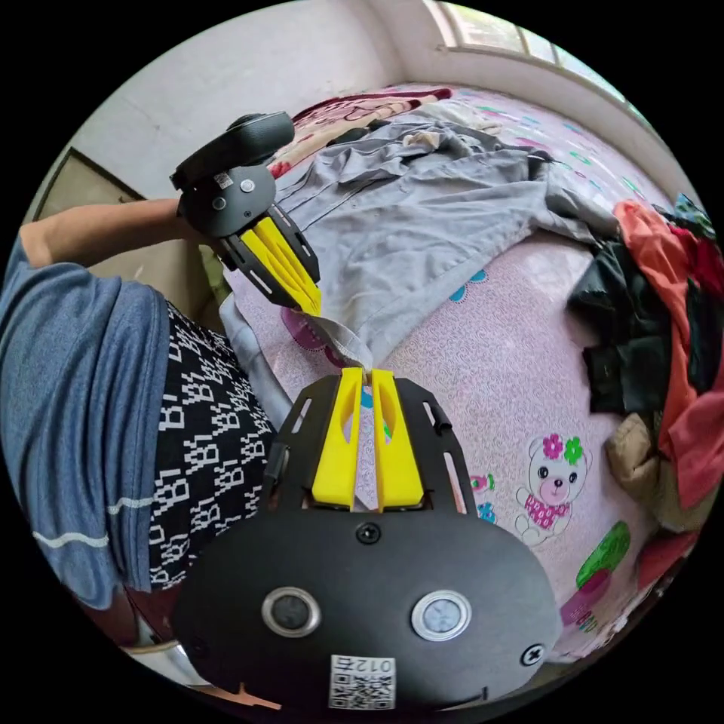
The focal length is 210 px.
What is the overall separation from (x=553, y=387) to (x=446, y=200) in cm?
33.4

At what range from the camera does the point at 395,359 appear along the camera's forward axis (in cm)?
25.1

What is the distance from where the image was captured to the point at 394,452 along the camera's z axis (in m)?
0.07

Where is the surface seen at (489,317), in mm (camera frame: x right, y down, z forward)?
(160, -62, 235)

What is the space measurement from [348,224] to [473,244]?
21.9 cm

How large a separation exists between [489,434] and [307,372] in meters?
0.24

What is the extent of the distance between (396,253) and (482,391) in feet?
0.73

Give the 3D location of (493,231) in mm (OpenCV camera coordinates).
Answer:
(197, -205, 244)

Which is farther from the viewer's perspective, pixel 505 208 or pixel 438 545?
pixel 505 208

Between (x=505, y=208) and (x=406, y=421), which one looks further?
(x=505, y=208)

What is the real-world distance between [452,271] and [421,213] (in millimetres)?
136

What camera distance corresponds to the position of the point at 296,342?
0.29 metres

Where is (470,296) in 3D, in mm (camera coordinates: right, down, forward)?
(141, -93, 248)

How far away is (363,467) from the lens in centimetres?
22.0

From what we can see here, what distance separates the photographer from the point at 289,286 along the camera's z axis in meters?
0.18

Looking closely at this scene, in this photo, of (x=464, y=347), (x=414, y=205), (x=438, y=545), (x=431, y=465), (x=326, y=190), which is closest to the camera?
(x=438, y=545)

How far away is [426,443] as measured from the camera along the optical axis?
7.4cm

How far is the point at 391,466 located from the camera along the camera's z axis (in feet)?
0.22

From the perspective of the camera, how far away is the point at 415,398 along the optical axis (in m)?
0.09

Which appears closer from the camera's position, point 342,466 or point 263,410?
point 342,466

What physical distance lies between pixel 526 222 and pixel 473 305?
0.19 m

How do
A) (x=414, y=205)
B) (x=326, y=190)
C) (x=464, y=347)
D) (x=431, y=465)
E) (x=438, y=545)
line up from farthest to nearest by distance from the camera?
(x=326, y=190) → (x=414, y=205) → (x=464, y=347) → (x=431, y=465) → (x=438, y=545)

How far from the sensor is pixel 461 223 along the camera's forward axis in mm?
262
